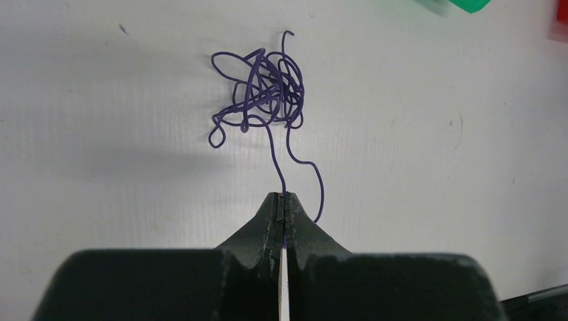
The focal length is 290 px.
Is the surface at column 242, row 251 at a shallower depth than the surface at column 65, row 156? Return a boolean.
True
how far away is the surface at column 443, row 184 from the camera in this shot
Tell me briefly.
About 31.8cm.
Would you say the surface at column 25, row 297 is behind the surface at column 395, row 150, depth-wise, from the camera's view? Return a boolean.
False
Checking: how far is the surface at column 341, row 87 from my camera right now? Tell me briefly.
Looks like 25.3cm.
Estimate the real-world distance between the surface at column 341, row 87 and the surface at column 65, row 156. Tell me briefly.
My estimate is 21.2cm.
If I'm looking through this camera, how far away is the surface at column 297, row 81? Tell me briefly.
23.7cm from the camera.
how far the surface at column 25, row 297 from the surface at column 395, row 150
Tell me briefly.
Approximately 31.6cm.
